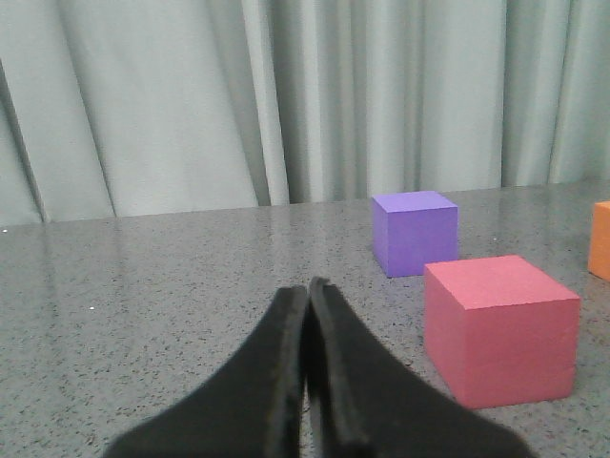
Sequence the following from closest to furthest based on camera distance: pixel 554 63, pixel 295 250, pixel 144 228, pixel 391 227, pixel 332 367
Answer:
pixel 332 367 < pixel 391 227 < pixel 295 250 < pixel 144 228 < pixel 554 63

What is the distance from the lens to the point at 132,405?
0.881 feet

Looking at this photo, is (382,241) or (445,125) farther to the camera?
(445,125)

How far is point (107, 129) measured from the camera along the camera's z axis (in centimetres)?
63.6

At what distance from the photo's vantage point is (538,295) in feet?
0.79

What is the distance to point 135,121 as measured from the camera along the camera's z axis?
2.077 ft

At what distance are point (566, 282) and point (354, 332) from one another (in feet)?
1.16

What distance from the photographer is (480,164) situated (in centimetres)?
67.0

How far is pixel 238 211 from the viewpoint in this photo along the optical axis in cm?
64.4

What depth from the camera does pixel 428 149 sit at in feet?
2.27

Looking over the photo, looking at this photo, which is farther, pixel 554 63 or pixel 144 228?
pixel 554 63

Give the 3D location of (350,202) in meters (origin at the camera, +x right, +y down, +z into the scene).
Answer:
(0.062, -0.007, 0.652)

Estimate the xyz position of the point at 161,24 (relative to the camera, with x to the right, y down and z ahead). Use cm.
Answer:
(-18.3, -23.3, 59.8)

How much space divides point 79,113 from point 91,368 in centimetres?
41.6

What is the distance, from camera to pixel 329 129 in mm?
659

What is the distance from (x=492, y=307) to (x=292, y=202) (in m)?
0.48

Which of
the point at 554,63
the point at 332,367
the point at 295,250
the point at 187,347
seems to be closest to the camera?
the point at 332,367

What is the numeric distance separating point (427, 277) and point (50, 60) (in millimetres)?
545

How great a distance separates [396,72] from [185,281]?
39.8cm

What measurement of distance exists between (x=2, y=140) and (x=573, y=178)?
793 mm

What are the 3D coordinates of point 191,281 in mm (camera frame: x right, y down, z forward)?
(-104, 67, 427)

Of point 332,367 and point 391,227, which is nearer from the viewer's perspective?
point 332,367

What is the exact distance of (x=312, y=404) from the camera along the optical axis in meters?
0.10
